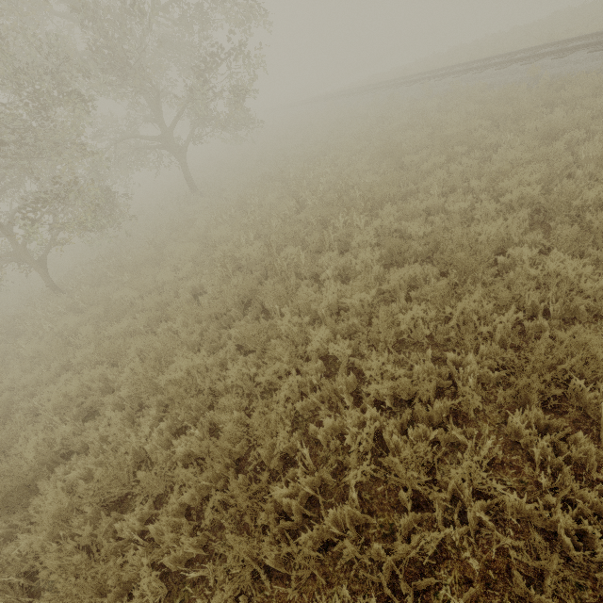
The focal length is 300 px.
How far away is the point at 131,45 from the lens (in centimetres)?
1009

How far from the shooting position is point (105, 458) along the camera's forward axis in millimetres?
4754

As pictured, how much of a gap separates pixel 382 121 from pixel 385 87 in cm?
728

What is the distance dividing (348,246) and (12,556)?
7369 mm

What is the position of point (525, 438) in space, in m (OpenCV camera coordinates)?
(2.19, 1.34, 2.96)

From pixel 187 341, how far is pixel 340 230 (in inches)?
169

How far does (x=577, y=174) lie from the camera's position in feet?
19.6

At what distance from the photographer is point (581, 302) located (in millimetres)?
3875

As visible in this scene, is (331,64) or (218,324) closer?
(218,324)

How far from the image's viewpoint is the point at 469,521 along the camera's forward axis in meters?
2.67

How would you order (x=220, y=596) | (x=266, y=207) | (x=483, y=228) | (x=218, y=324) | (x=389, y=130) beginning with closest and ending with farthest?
(x=220, y=596) → (x=483, y=228) → (x=218, y=324) → (x=266, y=207) → (x=389, y=130)

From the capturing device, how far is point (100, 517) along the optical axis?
13.5 ft

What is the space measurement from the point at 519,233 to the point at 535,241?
283 millimetres

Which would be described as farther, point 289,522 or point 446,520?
point 289,522

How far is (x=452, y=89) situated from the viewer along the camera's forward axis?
1377 centimetres

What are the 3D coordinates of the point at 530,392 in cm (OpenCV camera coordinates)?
(247, 98, 324)

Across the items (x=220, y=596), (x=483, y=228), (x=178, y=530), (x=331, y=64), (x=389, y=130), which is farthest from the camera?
(x=331, y=64)

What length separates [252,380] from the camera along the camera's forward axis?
4.94m

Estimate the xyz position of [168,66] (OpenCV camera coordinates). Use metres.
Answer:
(-6.58, -11.61, 14.89)

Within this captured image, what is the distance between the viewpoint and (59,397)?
612cm

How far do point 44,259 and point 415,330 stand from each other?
12526 millimetres
